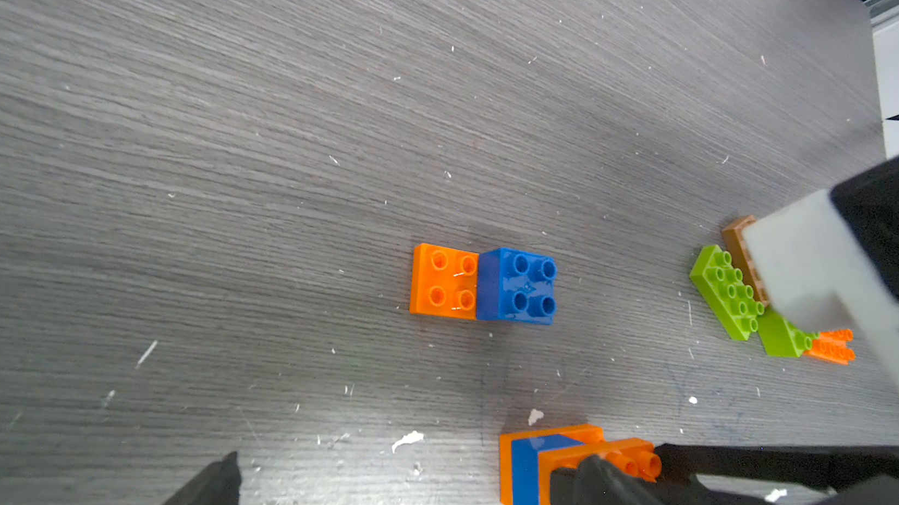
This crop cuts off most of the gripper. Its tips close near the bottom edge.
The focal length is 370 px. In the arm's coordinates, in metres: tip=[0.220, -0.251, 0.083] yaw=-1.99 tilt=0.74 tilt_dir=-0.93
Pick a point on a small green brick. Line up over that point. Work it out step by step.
Small green brick: pixel (714, 276)
Going straight down, the gripper lands at: (331, 427)
Gap right in the image ≈ 0.269 m
Gap up in the image ≈ 0.077 m
Image right, in the arm's axes = (cos(yaw), sin(yaw)) = (cos(-1.99), sin(-1.99)) = (-0.407, -0.913)
Image up, in the arm's axes = (-sin(yaw), cos(yaw)) = (0.913, -0.407)
Move = gap right · image right + gap up · image up = 0.269 · (-0.407, -0.913) + 0.077 · (0.913, -0.407) = (-0.039, -0.277) m
New position = tip + move = (0.220, -0.251) + (-0.039, -0.277) = (0.181, -0.528) m
Length of the move = √((-0.039)² + (-0.277)²) = 0.280 m
Lined up already (within 0.02 m)? 0.280 ≥ 0.02, so no
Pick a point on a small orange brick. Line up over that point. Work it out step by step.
Small orange brick: pixel (445, 267)
Going straight down, the gripper lands at: (331, 427)
Gap right in the image ≈ 0.051 m
Gap up in the image ≈ 0.068 m
Image right, in the arm's axes = (cos(yaw), sin(yaw)) = (cos(-1.99), sin(-1.99)) = (-0.407, -0.913)
Image up, in the arm's axes = (-sin(yaw), cos(yaw)) = (0.913, -0.407)
Move = gap right · image right + gap up · image up = 0.051 · (-0.407, -0.913) + 0.068 · (0.913, -0.407) = (0.041, -0.074) m
New position = tip + move = (0.220, -0.251) + (0.041, -0.074) = (0.261, -0.325) m
Length of the move = √(0.041² + (-0.074)²) = 0.085 m
Lined up already (within 0.02 m)? 0.085 ≥ 0.02, so no
